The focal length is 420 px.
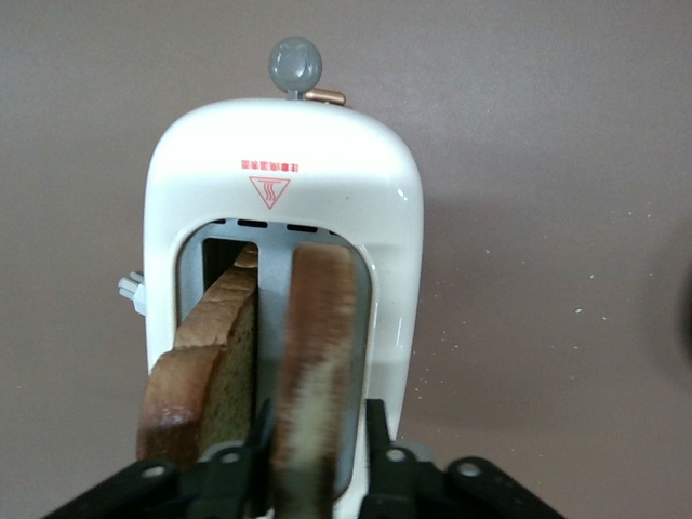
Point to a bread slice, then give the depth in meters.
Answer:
(314,357), 0.111 meters

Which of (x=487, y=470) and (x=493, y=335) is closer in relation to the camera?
(x=487, y=470)

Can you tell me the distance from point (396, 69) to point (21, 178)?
1.063 feet

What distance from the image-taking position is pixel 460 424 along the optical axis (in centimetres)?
38.0

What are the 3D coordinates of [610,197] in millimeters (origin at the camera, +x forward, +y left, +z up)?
(318, -200, 51)

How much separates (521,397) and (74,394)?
1.388ft

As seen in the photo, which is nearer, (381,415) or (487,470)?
(487,470)

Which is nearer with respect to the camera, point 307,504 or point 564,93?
point 307,504

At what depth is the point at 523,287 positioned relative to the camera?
34.2 centimetres

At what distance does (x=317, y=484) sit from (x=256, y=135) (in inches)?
5.08

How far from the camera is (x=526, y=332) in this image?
0.352 metres

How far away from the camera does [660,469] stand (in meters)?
0.375

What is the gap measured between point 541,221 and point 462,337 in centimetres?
11.5

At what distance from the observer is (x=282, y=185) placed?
6.81 inches

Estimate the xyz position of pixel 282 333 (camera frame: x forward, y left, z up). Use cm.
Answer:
(19.7, 3.1, -3.3)

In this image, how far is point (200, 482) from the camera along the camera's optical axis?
0.109m

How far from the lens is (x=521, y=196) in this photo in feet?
1.062

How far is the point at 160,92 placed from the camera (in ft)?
1.064
